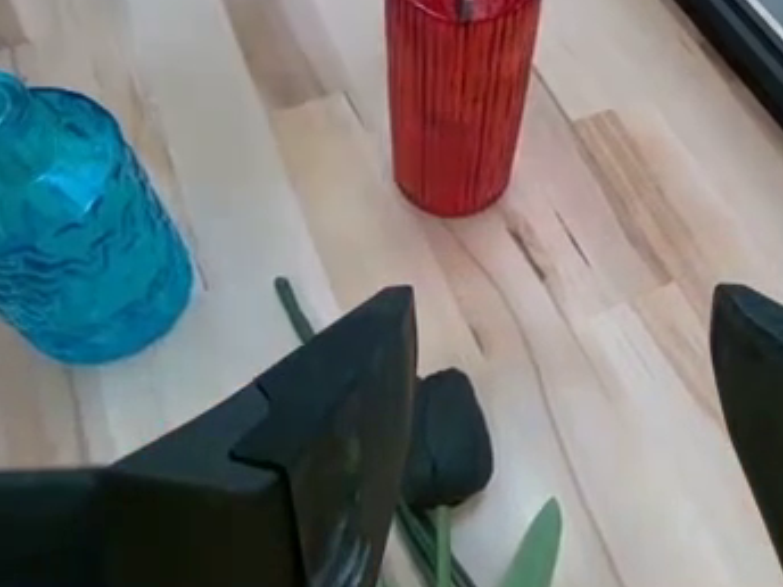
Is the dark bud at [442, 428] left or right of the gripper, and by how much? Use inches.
For the fingers to line up with the dark bud at [442, 428], the hand should shift 1.1 inches left.

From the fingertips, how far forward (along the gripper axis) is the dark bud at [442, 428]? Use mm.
The fingertips would draw level with the dark bud at [442, 428] after a forward move of 102 millimetres.

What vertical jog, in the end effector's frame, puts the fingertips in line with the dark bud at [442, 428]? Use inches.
The TCP, moving up or down in gripper coordinates to center on the dark bud at [442, 428], needs to go 3.9 inches down.

